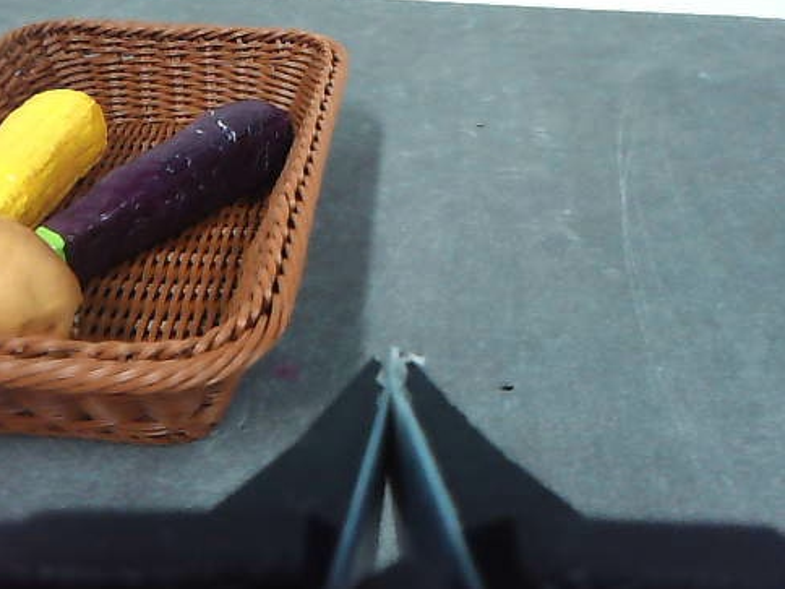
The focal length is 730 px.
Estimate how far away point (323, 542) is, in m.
0.068
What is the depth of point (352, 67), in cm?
57.0
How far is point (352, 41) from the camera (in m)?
0.620
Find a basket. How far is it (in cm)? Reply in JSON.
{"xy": [182, 317], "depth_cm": 30.4}
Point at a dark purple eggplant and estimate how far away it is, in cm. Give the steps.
Location: (226, 158)
Endpoints: (151, 149), (189, 225)
Size in the image = √((189 − 151)² + (225 − 149)²) = 85 px
Actual size ≈ 3.8 cm
Distance from the camera = focal length × actual size ÷ size in the image = 730 × 3.8 ÷ 85 = 32.6 cm
